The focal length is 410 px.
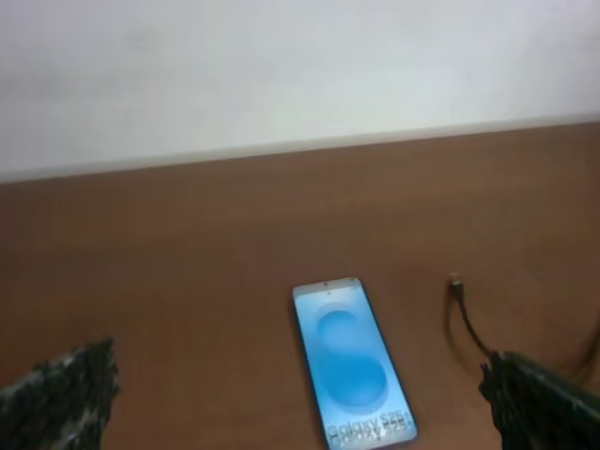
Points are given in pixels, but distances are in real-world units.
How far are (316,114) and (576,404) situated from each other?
1.828ft

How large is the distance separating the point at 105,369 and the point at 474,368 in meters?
0.351

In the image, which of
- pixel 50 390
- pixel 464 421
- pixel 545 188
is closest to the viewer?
pixel 50 390

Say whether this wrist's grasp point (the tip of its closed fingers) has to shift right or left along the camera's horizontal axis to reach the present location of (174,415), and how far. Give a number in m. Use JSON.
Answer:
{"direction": "left", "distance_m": 0.104}

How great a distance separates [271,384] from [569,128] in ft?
2.125

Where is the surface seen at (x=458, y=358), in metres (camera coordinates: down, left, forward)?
(0.123, -0.147, 0.372)

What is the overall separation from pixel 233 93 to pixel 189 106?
6.1cm

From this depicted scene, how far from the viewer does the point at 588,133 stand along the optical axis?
65.7 centimetres

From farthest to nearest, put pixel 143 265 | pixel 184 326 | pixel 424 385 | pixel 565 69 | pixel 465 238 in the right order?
pixel 565 69 > pixel 465 238 > pixel 143 265 > pixel 184 326 > pixel 424 385

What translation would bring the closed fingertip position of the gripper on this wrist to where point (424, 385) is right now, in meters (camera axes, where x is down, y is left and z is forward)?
(0.107, -0.108, 0.258)

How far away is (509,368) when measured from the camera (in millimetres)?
90

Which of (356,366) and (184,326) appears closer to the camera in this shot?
(356,366)

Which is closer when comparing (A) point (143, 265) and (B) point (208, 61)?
(A) point (143, 265)

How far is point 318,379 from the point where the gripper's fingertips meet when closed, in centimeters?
27.6

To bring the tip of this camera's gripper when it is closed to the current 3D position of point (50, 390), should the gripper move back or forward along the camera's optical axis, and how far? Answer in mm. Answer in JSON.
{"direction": "back", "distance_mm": 19}

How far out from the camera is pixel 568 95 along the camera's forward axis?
2.130 feet

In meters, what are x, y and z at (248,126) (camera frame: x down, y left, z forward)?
(-0.141, 0.074, 0.584)

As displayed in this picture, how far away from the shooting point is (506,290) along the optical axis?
0.427m

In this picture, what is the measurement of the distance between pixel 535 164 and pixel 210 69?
1.578ft

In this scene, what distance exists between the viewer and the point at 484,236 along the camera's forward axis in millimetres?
484

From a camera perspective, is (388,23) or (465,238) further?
(388,23)

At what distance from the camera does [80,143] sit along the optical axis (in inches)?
21.68

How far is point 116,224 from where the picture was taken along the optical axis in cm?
49.6

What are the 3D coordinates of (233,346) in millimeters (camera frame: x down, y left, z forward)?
(114, 62, 380)

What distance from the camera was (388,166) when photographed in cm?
58.3

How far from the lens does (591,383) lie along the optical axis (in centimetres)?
35.4
